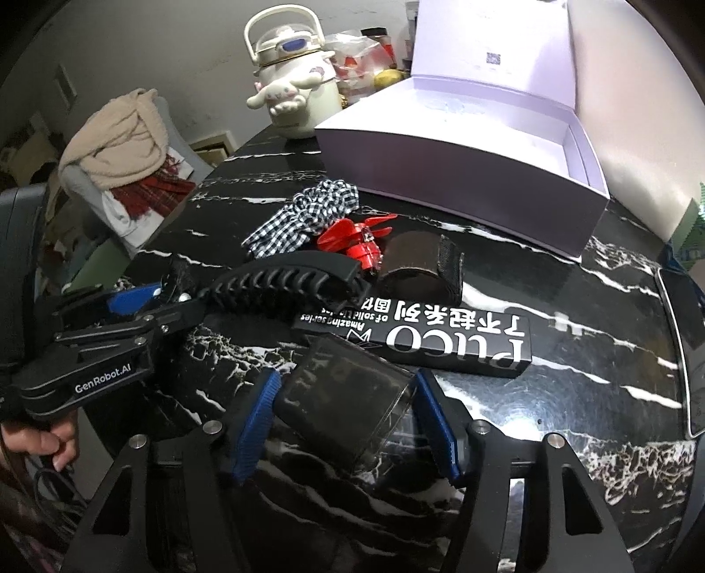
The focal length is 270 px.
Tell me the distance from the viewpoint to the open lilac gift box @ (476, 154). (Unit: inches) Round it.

5 inches

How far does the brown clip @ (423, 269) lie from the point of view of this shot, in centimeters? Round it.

11 centimeters

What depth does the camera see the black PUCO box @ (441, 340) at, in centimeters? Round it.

11 centimeters

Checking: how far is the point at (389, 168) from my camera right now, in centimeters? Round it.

18 centimeters

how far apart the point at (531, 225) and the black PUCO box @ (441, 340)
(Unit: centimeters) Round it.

11 centimeters

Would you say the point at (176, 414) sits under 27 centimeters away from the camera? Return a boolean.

true

